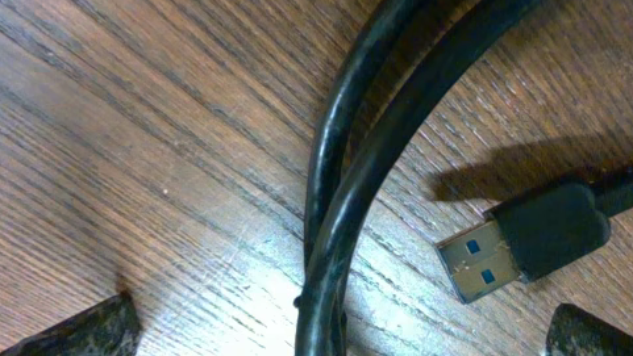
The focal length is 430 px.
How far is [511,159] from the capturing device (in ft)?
0.272

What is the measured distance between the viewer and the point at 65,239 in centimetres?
9.2

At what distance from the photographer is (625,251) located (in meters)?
0.094

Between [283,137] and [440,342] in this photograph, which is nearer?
[283,137]

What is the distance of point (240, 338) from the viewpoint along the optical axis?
0.346 ft

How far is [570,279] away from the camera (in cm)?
9.8

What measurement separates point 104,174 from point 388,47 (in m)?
0.058

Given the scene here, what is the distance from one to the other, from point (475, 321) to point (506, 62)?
0.064 m

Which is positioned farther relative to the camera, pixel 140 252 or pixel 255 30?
pixel 140 252

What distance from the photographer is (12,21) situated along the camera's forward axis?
0.235 feet

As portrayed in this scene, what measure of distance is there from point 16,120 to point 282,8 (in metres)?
0.051

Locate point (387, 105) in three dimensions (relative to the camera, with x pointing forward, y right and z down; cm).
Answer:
(7.7, 1.3, -1.3)

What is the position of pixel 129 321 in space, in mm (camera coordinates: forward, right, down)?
(95, -40, 31)

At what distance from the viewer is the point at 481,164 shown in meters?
0.083

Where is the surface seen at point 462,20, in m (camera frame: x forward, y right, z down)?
(0.067, 0.024, -0.026)

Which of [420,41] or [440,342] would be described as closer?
[420,41]

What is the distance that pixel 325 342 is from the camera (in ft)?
0.294

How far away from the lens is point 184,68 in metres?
0.075

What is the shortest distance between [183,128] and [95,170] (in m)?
0.020

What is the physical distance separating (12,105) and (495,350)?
0.120m
